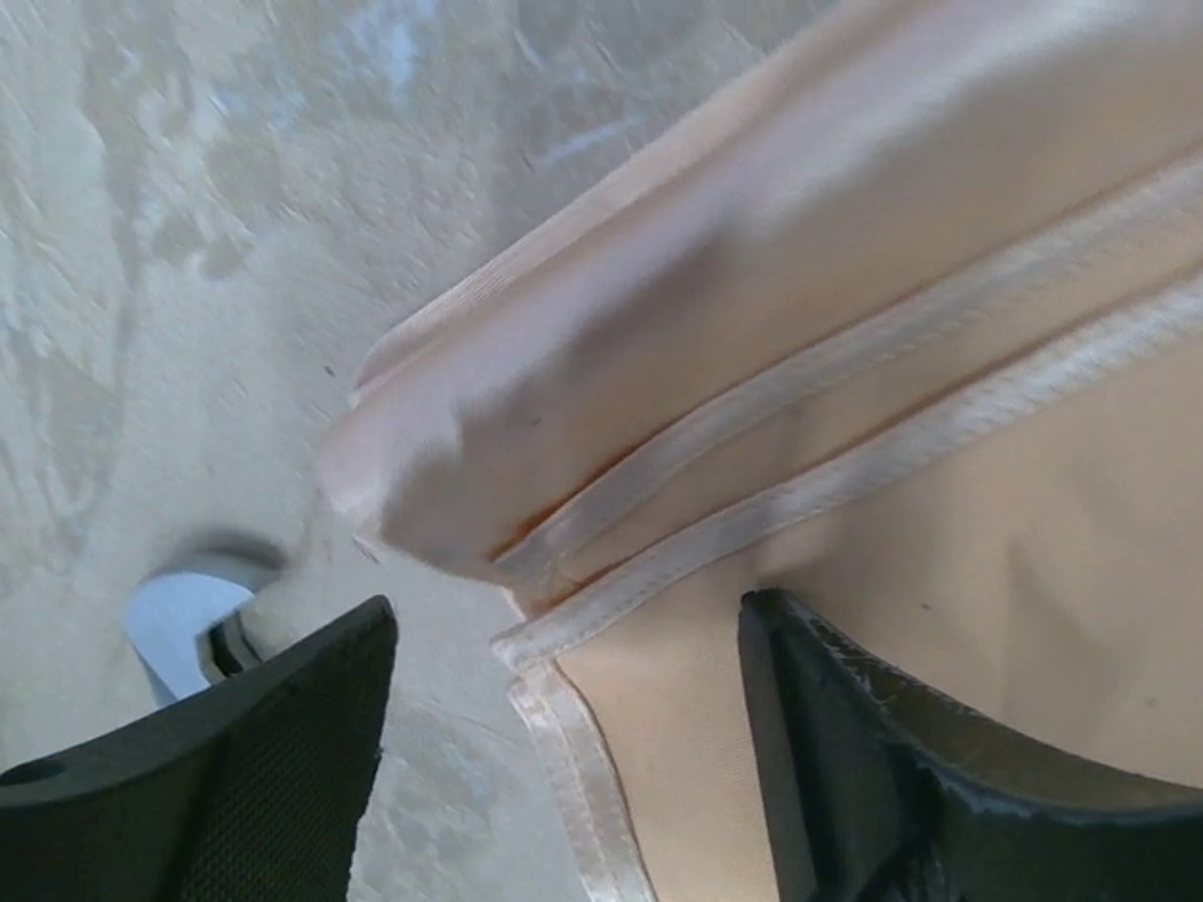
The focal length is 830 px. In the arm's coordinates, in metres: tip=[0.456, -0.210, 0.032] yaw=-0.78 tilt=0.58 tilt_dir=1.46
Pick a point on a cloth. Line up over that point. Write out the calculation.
Cloth: at (948, 359)
Going straight down, the gripper lands at: (598, 587)
Gap right in the image ≈ 0.055 m
Gap up in the image ≈ 0.049 m
Image right, in the arm's axes = (cos(yaw), sin(yaw)) = (cos(-0.78), sin(-0.78)) = (0.711, -0.703)
Image up, in the arm's axes = (-sin(yaw), cos(yaw)) = (0.703, 0.711)
Move = gap right × image right + gap up × image up = 0.055 × (0.711, -0.703) + 0.049 × (0.703, 0.711) = (0.074, -0.004) m
New position = tip + move = (0.456, -0.210) + (0.074, -0.004) = (0.530, -0.214) m
Distance to move = √(0.074² + (-0.004)²) = 0.074 m
Lined up to begin with (within 0.02 m)? 0.074 ≥ 0.02, so no
